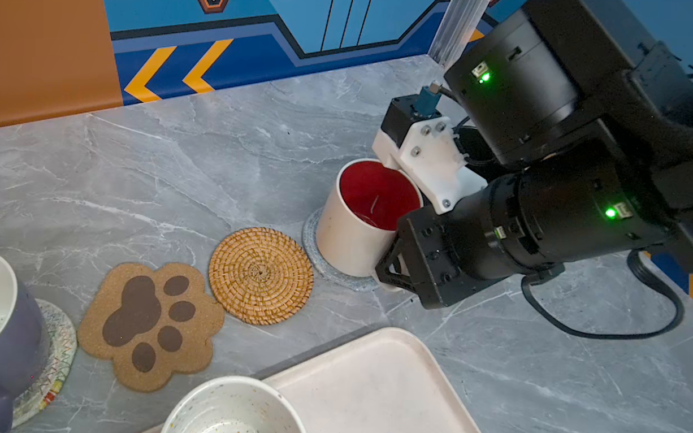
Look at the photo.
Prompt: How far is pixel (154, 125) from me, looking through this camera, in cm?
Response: About 46.4 cm.

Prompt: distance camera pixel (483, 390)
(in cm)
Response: About 38.2 cm.

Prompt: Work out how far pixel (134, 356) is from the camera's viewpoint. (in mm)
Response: About 287 mm.

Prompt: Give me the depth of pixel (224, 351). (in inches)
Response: About 12.7 in.

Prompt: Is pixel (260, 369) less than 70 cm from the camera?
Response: Yes.

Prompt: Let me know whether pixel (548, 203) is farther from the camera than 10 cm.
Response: Yes.

